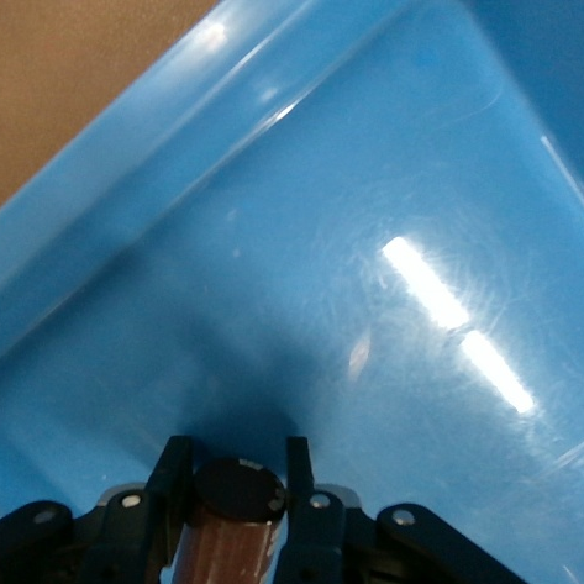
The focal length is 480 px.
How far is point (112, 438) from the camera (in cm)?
15.7
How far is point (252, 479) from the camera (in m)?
0.143
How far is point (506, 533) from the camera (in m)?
0.169
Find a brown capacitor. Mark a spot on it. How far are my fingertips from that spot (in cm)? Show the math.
Where the fingertips would meet: at (236, 482), depth ~ 16.4 cm
Brown capacitor: at (229, 540), depth ~ 12.8 cm
Ahead = object depth - fingertip depth = 12.8 - 16.4 = -3.6 cm
Right of the fingertips ~ 0.0 cm
Down from the fingertips ~ 0.2 cm
Total distance = sqrt(ahead**2 + right**2 + down**2) = sqrt((-3.6)**2 + 0.0**2 + 0.2**2) = 3.6 cm
